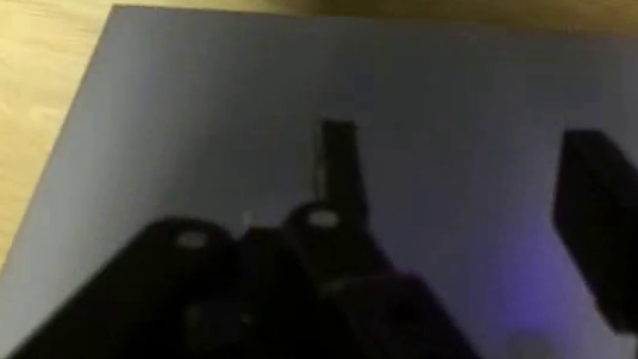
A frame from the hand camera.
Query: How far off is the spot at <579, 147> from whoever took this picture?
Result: It's 15.7 centimetres away.
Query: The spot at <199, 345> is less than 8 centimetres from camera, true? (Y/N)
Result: N
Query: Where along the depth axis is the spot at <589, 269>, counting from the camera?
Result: Somewhere near 15.2 centimetres.
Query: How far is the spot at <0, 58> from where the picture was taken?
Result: About 70.2 centimetres.
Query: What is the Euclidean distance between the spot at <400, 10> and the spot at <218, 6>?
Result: 13.9 centimetres
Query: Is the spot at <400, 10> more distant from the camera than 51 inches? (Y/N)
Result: N
